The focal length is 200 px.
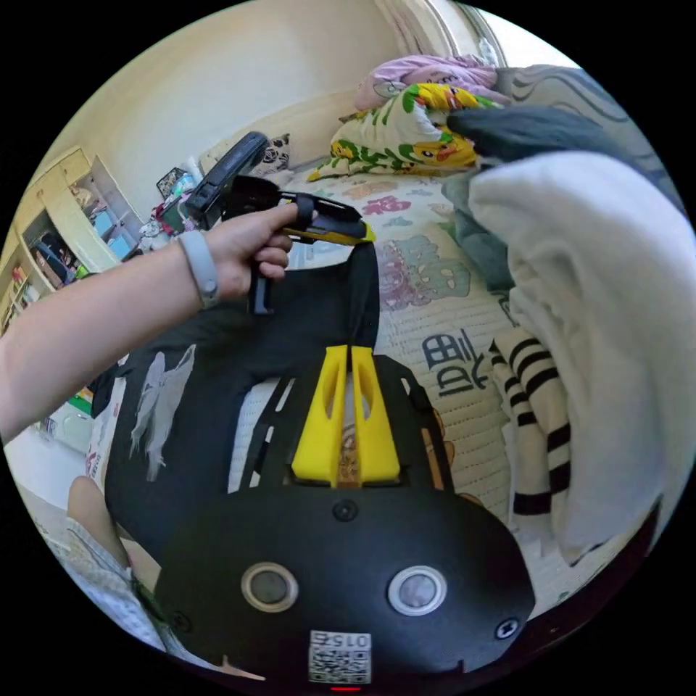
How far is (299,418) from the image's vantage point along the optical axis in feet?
0.246

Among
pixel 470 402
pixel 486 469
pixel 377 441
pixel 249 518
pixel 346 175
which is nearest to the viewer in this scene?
pixel 249 518

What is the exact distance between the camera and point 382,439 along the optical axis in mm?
67

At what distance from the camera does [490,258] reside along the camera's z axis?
0.658ft

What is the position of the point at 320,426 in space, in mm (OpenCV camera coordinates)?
(-10, 28, 72)

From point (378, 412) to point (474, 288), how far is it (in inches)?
9.37

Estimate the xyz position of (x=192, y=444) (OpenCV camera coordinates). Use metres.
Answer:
(-0.214, 0.126, 0.212)

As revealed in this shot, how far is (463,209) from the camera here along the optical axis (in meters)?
0.250

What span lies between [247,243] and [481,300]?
269mm

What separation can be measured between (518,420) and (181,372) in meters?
0.456

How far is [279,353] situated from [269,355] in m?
0.015

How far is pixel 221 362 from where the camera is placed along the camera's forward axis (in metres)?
0.264

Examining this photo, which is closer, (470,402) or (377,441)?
(377,441)

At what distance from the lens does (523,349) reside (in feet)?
0.355

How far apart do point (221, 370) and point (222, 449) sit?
112 mm

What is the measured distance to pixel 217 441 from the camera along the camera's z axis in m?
0.204

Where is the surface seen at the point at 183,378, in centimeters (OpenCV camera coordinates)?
(-29.0, 4.6, 28.6)

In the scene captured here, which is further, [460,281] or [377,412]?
[460,281]

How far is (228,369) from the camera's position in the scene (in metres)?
0.253

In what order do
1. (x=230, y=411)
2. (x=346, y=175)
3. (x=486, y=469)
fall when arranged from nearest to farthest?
(x=486, y=469) → (x=230, y=411) → (x=346, y=175)

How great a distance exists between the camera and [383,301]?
0.810ft

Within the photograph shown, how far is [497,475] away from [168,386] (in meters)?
0.499
